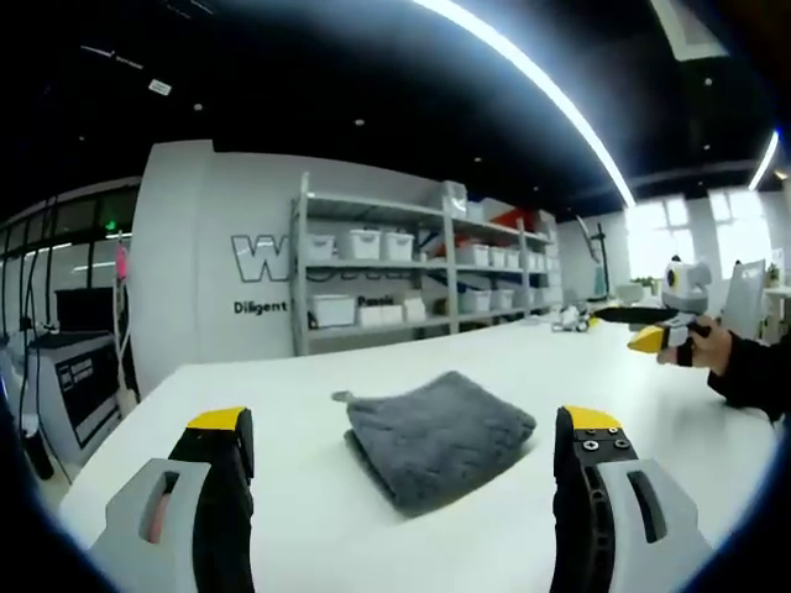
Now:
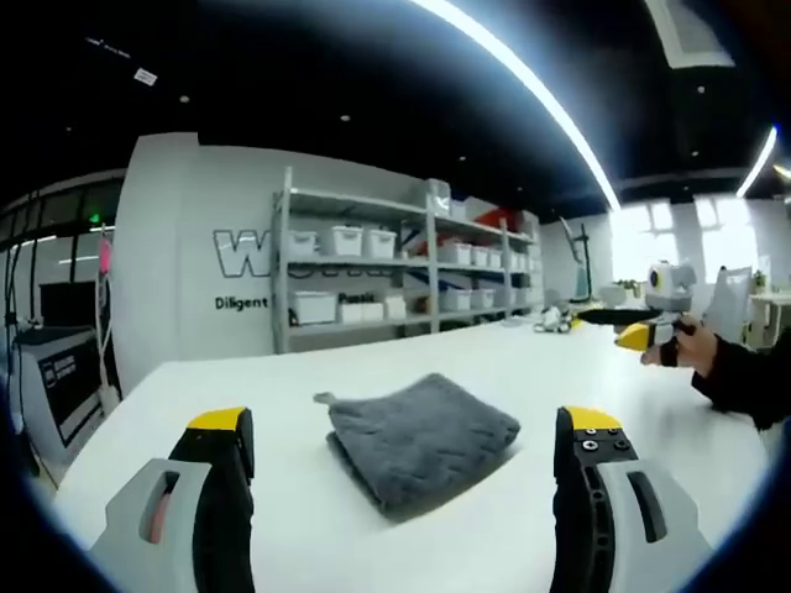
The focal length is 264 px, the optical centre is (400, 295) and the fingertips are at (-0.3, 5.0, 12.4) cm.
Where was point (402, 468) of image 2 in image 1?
[417, 463]
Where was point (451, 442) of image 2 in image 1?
[467, 438]
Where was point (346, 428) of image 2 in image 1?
[363, 425]
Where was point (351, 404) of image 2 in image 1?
[369, 402]
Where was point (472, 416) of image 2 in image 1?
[488, 413]
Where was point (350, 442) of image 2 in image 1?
[367, 439]
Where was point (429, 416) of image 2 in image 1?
[445, 413]
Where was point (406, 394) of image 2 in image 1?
[423, 392]
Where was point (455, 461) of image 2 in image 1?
[470, 456]
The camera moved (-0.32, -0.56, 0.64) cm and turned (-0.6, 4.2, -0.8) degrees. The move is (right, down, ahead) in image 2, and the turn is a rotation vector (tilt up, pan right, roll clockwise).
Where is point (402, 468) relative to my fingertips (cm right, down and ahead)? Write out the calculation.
Same point in image 1: (417, 463)
Lens distortion: too large to triangulate
Depth ≈ 19.9 cm
Right of the camera ≈ 0.2 cm
Down from the camera ≈ 15.5 cm
From the fingertips = (right, down, depth) − fingertips = (0.2, 15.5, 19.9) − (-0.3, 5.0, 12.4) = (0.5, 10.5, 7.5) cm
Would closing now pinch that exact spot? no
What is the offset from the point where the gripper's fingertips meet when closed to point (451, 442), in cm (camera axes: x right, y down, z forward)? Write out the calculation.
Same point in image 1: (467, 438)
Lens distortion: too large to triangulate
Depth ≈ 23.0 cm
Right of the camera ≈ 5.2 cm
Down from the camera ≈ 14.7 cm
From the fingertips = (right, down, depth) − fingertips = (5.2, 14.7, 23.0) − (-0.3, 5.0, 12.4) = (5.5, 9.7, 10.6) cm
Would closing now pinch that exact spot? no
